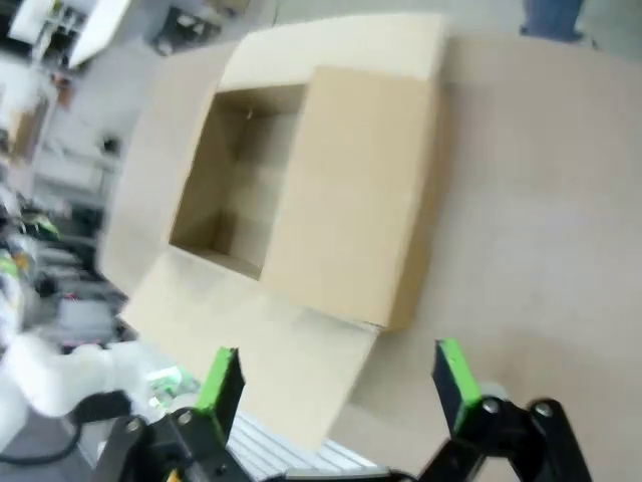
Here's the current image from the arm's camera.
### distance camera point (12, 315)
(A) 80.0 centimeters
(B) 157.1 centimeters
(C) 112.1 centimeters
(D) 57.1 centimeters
B

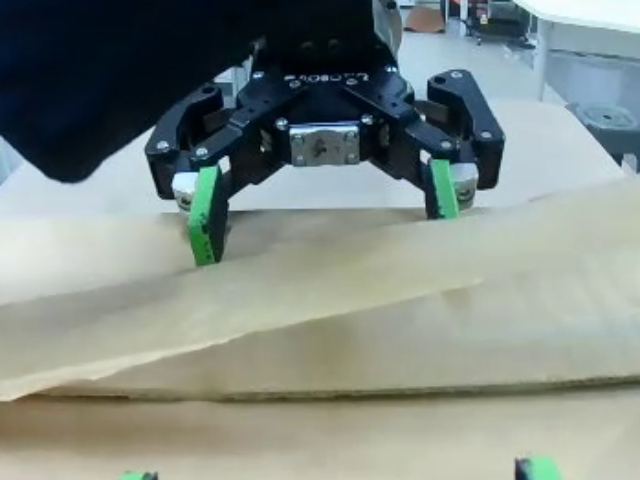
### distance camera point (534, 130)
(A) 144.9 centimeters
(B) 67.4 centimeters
B

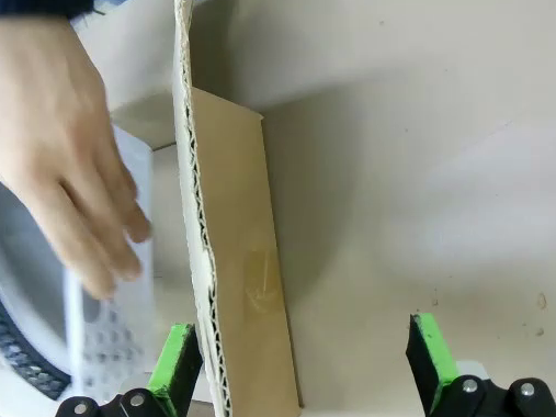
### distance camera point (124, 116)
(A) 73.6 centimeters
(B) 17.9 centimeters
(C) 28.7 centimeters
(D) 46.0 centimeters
C

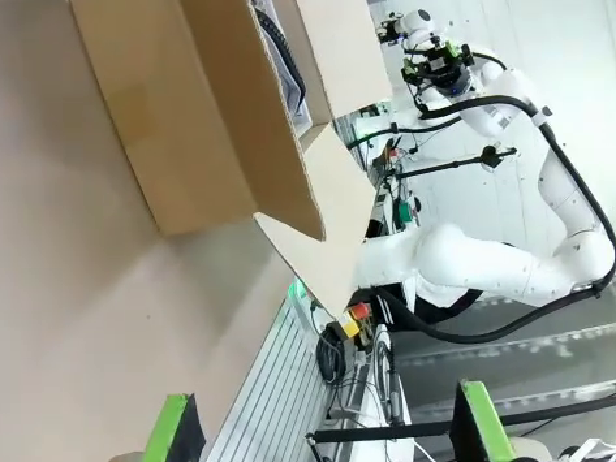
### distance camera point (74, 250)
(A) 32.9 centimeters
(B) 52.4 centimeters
A

